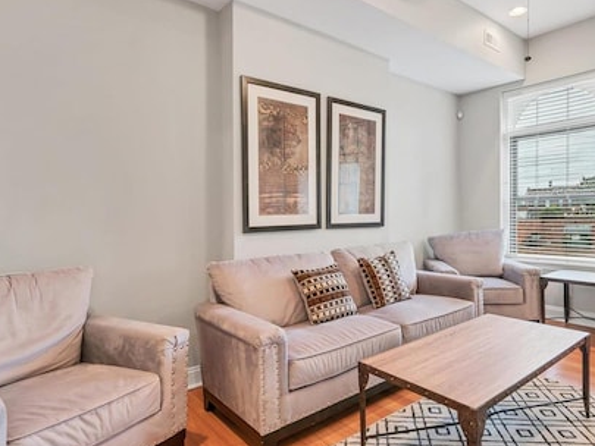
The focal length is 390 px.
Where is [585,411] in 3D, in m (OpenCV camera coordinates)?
(1.67, 1.09, 2.12)

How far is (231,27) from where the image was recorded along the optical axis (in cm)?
280

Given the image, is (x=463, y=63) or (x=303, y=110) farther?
(x=463, y=63)

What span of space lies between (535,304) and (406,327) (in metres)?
1.70

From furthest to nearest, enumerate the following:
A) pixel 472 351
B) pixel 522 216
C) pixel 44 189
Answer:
pixel 522 216
pixel 44 189
pixel 472 351

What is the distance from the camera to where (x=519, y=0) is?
3.31 metres

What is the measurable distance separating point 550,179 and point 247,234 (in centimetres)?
342

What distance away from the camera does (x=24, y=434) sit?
1.48 m

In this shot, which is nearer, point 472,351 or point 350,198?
point 472,351

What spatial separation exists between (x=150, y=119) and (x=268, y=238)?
115 cm

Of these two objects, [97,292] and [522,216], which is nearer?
[97,292]

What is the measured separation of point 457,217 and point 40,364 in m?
4.44

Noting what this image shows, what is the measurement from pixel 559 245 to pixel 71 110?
4.56 metres

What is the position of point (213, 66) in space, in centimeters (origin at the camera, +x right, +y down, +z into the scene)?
(-61, -117, 297)

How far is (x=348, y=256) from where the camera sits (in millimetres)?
3199

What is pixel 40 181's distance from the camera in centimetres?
240

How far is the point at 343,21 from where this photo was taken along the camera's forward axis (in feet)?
9.76

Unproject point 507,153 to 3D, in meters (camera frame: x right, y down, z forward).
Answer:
(2.54, -0.84, 4.44)

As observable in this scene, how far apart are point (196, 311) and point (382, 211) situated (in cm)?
206

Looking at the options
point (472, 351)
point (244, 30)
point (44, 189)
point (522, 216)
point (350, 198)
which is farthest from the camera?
point (522, 216)

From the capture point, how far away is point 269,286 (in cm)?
265

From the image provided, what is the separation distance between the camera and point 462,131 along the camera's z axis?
4836 mm

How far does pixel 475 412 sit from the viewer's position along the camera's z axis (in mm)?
1378
